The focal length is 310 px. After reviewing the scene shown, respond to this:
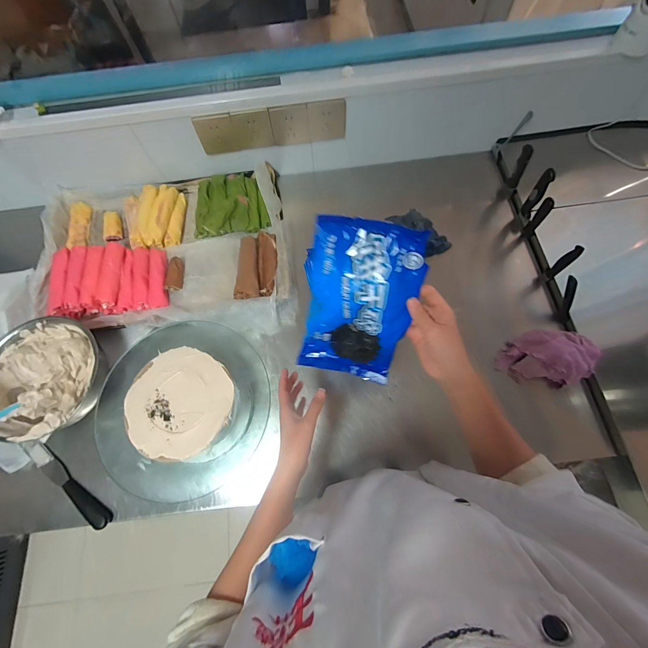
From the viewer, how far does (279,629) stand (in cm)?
23.3

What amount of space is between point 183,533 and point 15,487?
94.6 cm

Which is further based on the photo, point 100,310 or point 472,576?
point 100,310

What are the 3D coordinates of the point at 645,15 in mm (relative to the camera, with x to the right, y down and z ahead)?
(657, -631, 628)

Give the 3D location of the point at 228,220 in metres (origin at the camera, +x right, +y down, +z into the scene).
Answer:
(-0.239, -0.258, 0.768)

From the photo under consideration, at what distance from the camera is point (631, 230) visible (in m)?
0.877

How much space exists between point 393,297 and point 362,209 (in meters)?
0.802

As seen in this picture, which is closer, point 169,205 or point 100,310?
point 100,310

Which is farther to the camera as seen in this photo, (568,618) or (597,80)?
(597,80)

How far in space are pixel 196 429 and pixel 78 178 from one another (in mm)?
707

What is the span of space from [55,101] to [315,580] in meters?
0.961

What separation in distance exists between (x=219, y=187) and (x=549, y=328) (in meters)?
0.885

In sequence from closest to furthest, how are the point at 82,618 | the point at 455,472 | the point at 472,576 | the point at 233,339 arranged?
the point at 472,576, the point at 455,472, the point at 233,339, the point at 82,618

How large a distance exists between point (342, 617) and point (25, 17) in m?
2.694

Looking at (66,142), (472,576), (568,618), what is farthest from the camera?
(66,142)

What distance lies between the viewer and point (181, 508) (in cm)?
59.8

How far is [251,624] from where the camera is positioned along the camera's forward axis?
0.753ft

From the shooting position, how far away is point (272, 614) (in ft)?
0.809

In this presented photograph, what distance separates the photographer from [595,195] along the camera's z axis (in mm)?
882

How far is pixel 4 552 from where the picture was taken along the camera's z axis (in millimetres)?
1121

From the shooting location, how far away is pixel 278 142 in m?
0.761

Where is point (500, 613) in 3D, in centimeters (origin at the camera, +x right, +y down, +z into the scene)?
(11.0, 18.1, 19.2)

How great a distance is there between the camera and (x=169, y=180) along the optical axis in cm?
80.0
